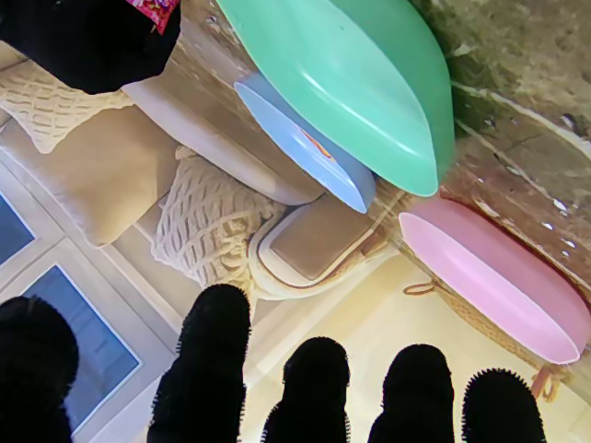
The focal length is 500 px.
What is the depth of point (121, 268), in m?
0.711
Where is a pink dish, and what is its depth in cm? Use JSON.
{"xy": [551, 311], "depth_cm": 25.4}
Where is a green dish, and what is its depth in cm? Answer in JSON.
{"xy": [372, 111], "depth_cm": 25.2}
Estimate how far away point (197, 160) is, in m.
0.767
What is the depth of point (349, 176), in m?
0.345
